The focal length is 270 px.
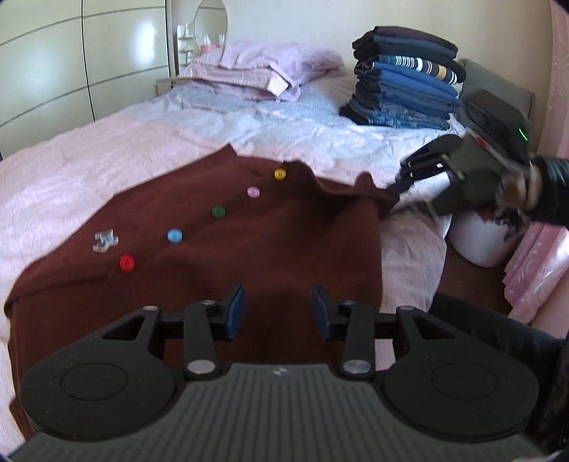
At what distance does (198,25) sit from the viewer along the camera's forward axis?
5.315 ft

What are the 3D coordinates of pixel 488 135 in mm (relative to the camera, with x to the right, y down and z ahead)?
(215, -94, 197)

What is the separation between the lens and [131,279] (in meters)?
0.239

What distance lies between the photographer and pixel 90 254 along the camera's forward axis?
0.275m

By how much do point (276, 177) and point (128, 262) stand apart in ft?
0.784

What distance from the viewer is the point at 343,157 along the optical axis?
52.1 centimetres

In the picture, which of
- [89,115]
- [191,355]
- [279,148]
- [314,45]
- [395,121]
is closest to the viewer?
[191,355]

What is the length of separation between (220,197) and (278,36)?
61.05 inches

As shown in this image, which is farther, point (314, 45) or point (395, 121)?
point (314, 45)

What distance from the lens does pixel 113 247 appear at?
0.952 ft

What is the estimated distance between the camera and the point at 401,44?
1.950 ft

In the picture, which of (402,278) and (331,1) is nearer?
(402,278)

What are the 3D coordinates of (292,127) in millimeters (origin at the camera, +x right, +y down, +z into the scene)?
(35, -271, 688)

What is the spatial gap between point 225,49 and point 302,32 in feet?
1.645

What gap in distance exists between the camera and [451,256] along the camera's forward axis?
105.4 centimetres

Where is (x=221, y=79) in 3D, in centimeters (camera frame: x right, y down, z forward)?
(-27.3, -69.7, 109.1)

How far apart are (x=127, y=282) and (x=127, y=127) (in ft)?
2.892

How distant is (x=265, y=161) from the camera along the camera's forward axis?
1.474ft

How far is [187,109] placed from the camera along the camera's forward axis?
992 mm

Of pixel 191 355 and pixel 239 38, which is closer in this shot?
pixel 191 355

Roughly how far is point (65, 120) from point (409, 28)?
2.237m

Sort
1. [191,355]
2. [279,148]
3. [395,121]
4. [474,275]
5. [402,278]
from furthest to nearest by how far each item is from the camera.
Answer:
[474,275]
[395,121]
[279,148]
[402,278]
[191,355]

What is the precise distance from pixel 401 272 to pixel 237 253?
0.179 metres
